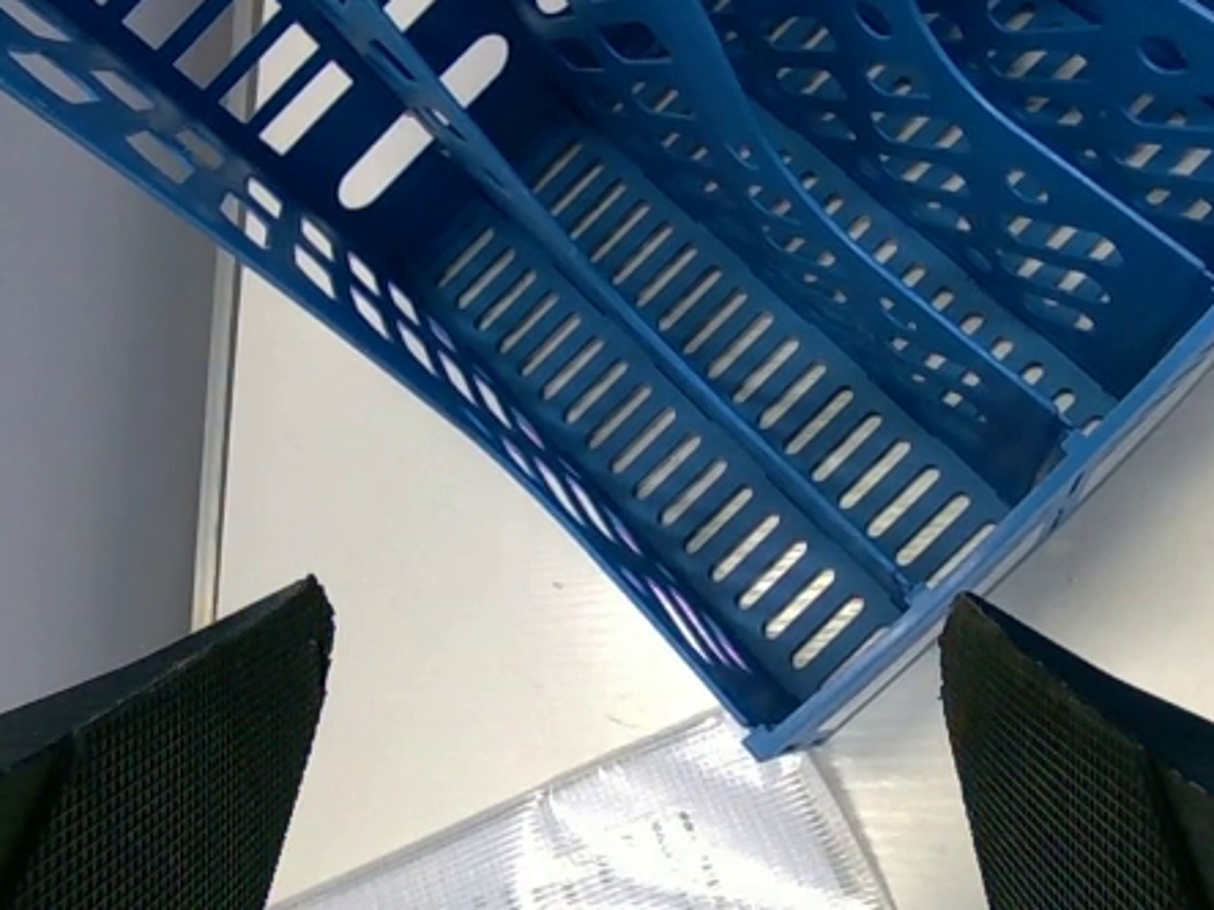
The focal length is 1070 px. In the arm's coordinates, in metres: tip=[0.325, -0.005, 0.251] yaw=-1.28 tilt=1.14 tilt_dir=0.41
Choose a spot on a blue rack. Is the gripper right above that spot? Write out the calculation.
Blue rack: pixel (818, 143)
Going straight down, the gripper lands at: (833, 694)
Error right in the picture: about 0.003 m
Error up in the picture: about 0.196 m
Picture right, in the arm's axes = (cos(yaw), sin(yaw)) = (cos(-1.28), sin(-1.28)) = (0.287, -0.958)
Picture up, in the arm's axes = (-sin(yaw), cos(yaw)) = (0.958, 0.287)
Move = error right * picture right + error up * picture up = 0.003 * (0.287, -0.958) + 0.196 * (0.958, 0.287) = (0.189, 0.053) m
New position = tip + move = (0.325, -0.005) + (0.189, 0.053) = (0.514, 0.048) m
Length of the move = sqrt(0.189^2 + 0.053^2) = 0.196 m
Lined up (within 0.02 m)? 0.196 >= 0.02, so no
